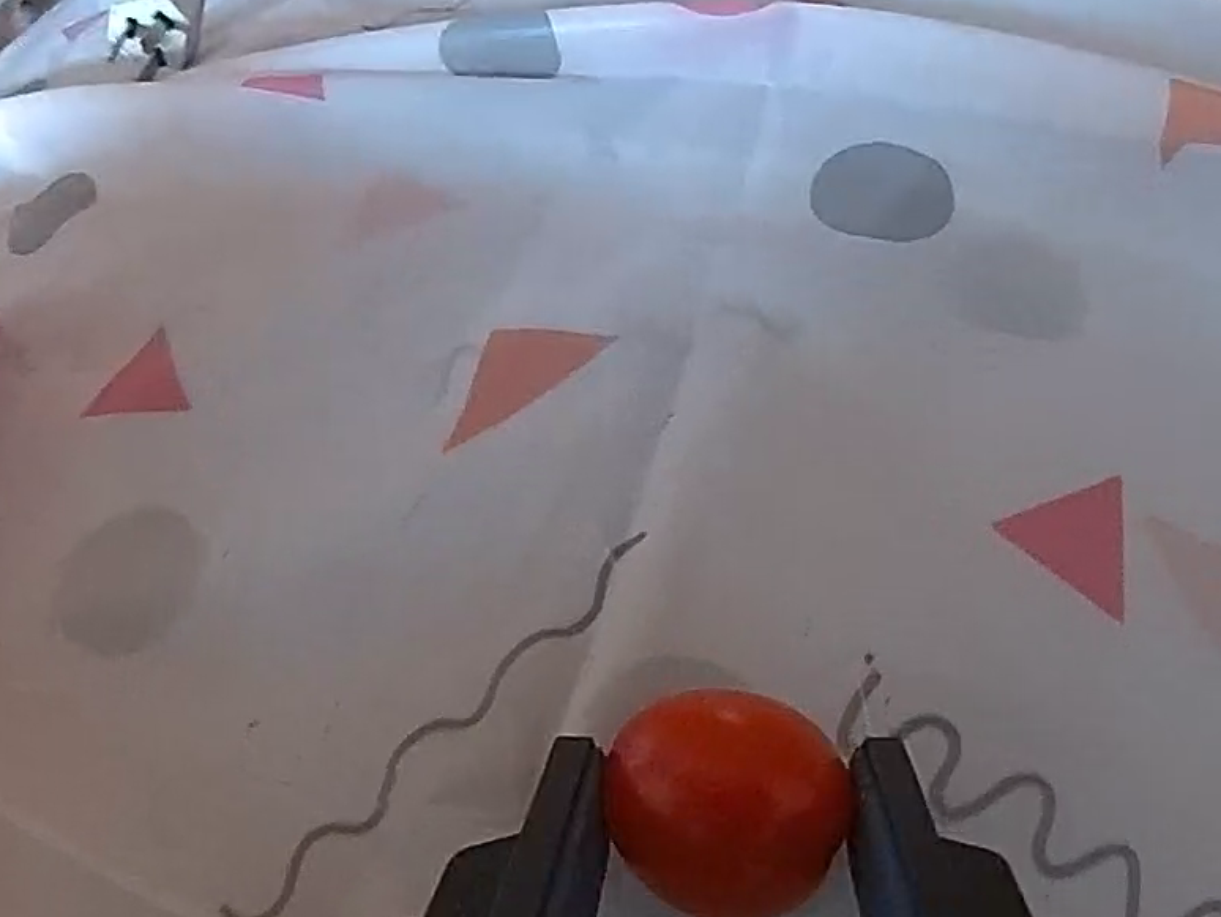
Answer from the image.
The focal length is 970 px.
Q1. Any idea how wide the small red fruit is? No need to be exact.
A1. That'd be about 3 cm.

